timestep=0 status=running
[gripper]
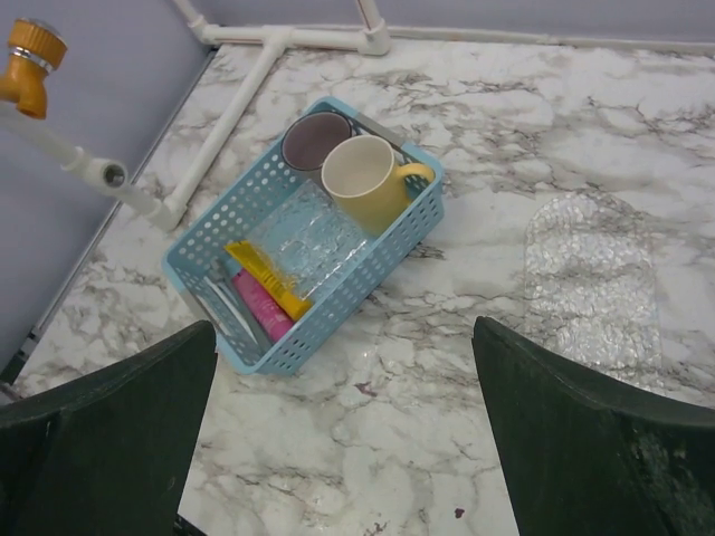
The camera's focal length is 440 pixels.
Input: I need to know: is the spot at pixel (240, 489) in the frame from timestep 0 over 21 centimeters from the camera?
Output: yes
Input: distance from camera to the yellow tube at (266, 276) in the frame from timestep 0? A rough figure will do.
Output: around 53 centimeters
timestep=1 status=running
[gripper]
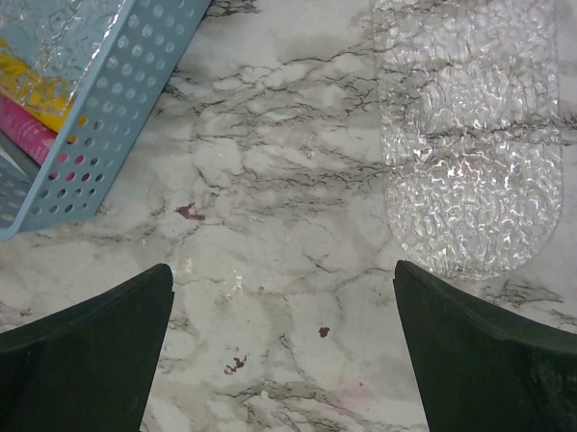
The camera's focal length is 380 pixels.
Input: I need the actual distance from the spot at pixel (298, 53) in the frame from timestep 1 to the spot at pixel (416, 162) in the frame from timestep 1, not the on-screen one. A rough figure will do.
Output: around 12 centimeters
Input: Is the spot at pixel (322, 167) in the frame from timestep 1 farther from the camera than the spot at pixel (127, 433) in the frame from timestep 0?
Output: yes
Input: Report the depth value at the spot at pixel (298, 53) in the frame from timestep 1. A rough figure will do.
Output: around 29 centimeters
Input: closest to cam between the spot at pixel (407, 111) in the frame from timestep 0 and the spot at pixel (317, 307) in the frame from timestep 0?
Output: the spot at pixel (317, 307) in the frame from timestep 0
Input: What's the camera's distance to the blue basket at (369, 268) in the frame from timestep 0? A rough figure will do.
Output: around 47 centimeters
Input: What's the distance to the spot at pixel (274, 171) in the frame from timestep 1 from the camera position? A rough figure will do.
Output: around 30 centimeters
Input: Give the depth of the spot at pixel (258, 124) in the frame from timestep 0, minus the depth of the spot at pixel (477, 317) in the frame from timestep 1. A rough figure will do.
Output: 61 centimeters
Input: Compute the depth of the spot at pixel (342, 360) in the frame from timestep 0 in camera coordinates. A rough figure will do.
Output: around 49 centimeters
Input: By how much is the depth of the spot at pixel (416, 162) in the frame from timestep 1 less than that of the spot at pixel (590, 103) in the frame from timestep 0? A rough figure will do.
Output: 24 centimeters
